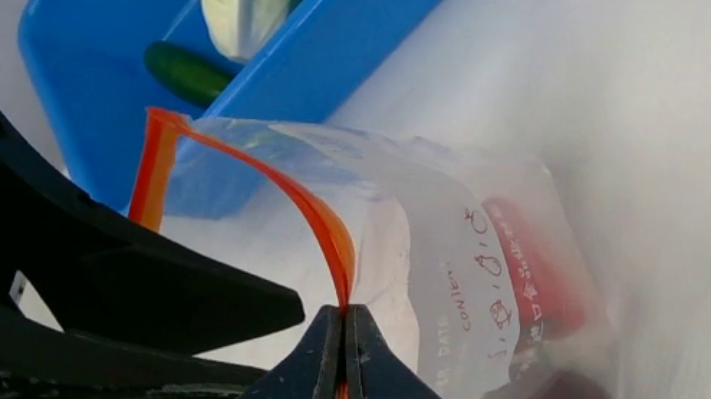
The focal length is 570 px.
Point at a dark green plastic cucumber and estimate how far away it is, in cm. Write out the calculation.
Location: (178, 68)
Opposite edges: (171, 91), (195, 54)
Size in the image = √((195 − 171)² + (91 − 54)²) = 44 px
Physical size ≈ 4.6 cm
Depth = focal length × physical size ÷ size in the image = 570 × 4.6 ÷ 44 = 59.6 cm
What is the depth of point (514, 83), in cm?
41.6
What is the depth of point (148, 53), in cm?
58.2
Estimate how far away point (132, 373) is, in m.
0.130
